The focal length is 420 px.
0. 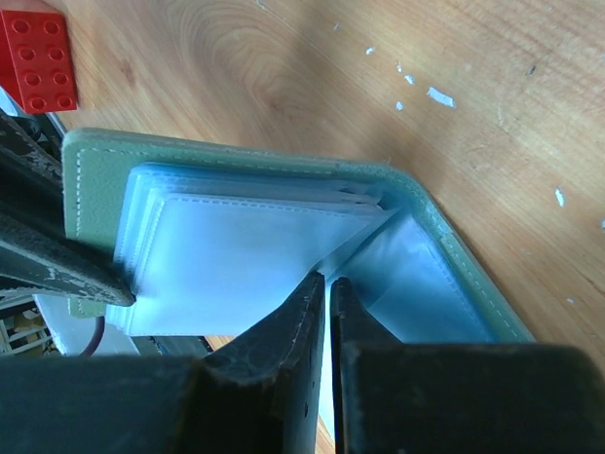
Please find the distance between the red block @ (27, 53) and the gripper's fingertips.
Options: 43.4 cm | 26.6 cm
26.6 cm
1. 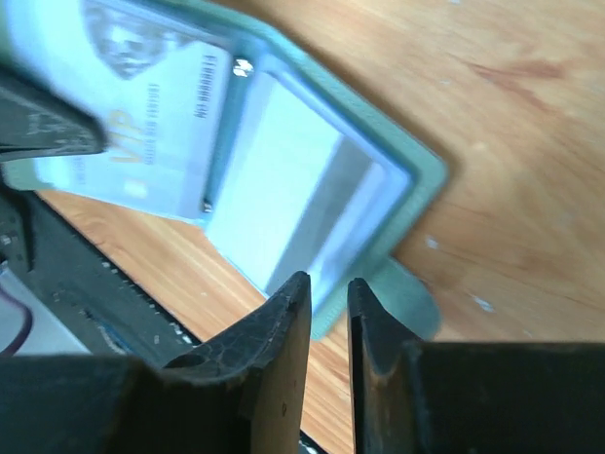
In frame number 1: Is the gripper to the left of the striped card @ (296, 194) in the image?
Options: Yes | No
No
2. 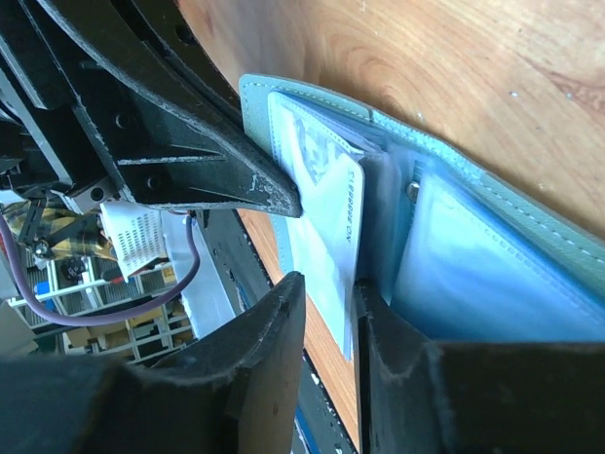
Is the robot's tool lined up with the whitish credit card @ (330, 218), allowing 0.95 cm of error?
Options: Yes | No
No
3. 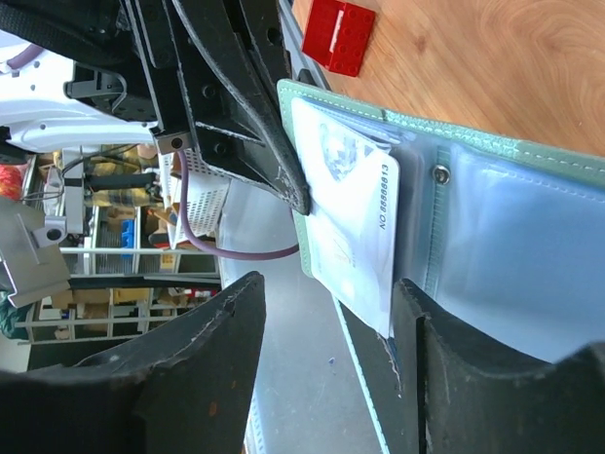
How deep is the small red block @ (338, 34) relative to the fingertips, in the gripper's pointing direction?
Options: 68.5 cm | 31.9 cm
31.9 cm
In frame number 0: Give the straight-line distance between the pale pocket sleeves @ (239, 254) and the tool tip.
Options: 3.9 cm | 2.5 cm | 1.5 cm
3.9 cm
